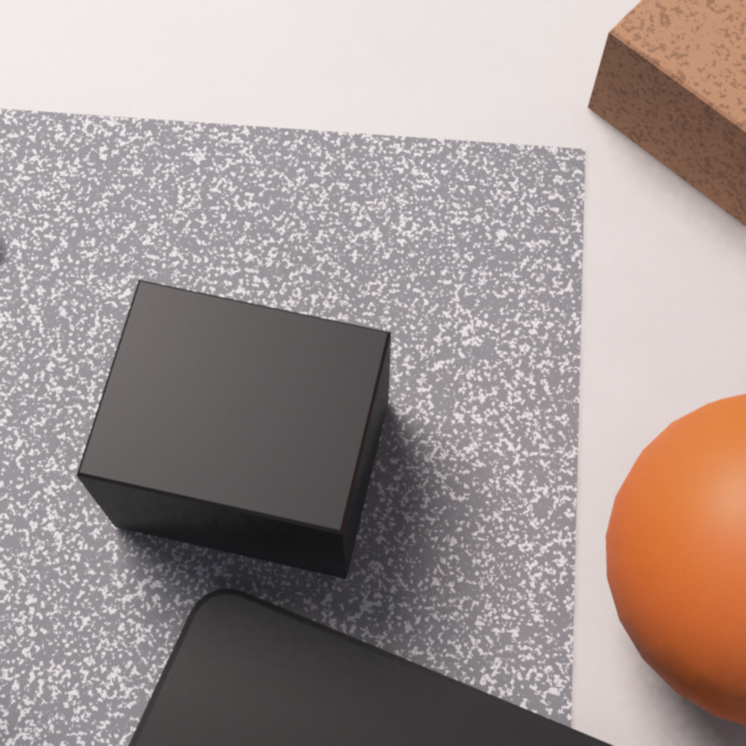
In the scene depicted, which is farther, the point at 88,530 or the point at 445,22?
the point at 445,22

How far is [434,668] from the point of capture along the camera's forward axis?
1.147 ft

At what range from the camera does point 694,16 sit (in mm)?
375

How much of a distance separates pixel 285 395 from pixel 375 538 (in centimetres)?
6.2

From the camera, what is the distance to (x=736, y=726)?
345 millimetres

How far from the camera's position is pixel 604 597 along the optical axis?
1.171ft

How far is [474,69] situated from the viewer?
0.417m

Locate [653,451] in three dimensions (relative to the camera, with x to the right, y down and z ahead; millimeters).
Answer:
(68, 19, 317)

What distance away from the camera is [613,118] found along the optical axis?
1.329ft

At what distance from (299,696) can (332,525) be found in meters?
0.057

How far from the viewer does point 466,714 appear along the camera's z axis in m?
0.337

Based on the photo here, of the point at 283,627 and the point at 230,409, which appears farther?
the point at 283,627

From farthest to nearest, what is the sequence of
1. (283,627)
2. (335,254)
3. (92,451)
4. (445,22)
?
(445,22) > (335,254) > (283,627) > (92,451)

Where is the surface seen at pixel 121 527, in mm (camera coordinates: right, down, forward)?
(-70, 43, 361)

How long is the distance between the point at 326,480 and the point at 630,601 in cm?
7.8

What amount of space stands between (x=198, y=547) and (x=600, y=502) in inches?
4.44

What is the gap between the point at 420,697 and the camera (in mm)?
339

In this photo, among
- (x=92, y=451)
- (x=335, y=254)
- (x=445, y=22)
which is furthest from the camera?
(x=445, y=22)

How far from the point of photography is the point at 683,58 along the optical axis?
1.215 ft

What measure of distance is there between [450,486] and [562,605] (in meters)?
0.045

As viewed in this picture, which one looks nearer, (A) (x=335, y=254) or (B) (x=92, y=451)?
(B) (x=92, y=451)

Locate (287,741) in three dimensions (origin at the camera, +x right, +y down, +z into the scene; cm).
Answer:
(-2.2, 9.5, 33.5)

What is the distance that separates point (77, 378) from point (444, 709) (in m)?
0.141
